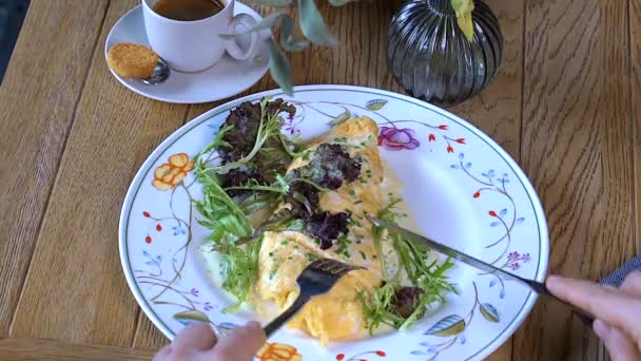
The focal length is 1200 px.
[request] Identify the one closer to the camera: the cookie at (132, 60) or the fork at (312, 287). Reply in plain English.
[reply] Should be the fork.
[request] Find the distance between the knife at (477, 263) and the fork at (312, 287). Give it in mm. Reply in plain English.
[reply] approx 111 millimeters
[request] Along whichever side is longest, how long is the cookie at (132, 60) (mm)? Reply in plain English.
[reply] Looks like 39 millimeters.
